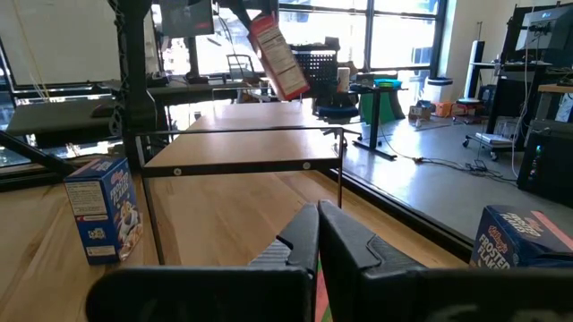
the box located at (100,188) end-to-end length: 13.0cm
depth at the box located at (100,188): 33.3cm
range the box located at (100,188) to the black frame rail located at (303,165): 23.7cm
